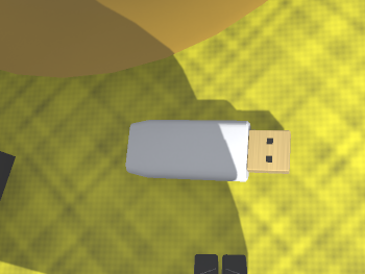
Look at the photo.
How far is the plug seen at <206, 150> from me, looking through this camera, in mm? 134 millimeters or so.
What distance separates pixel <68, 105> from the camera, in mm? Maybe 159 millimeters.
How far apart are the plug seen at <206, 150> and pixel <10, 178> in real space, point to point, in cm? It comes to 7.0 centimeters.
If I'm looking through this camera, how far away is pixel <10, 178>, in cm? I'd say 15.7 centimeters.
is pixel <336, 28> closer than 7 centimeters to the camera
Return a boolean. false
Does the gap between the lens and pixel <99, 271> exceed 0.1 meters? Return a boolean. true
